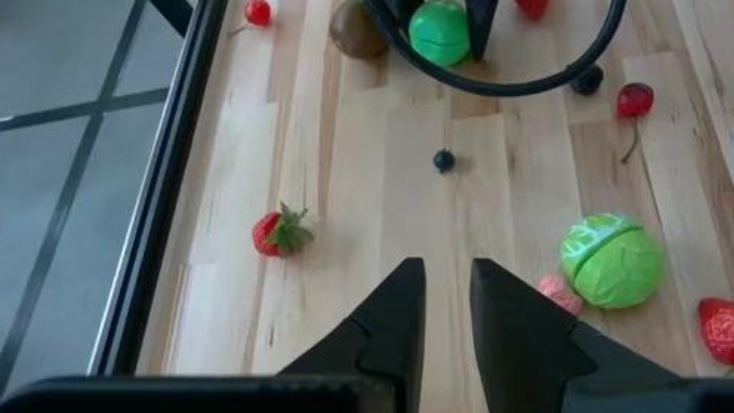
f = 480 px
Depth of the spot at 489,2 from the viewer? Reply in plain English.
The distance from the camera to the spot at 489,2 comes out to 12.7 inches.
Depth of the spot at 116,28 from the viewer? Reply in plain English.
The distance from the camera to the spot at 116,28 comes out to 87.8 inches.
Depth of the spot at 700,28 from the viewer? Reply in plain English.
The distance from the camera to the spot at 700,28 comes out to 12.3 inches.
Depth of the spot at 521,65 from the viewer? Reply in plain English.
The distance from the camera to the spot at 521,65 comes out to 13.9 inches.
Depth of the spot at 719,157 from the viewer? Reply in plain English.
The distance from the camera to the spot at 719,157 comes out to 10.7 inches.
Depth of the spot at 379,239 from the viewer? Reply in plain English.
The distance from the camera to the spot at 379,239 comes out to 13.1 inches.
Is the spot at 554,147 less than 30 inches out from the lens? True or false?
true
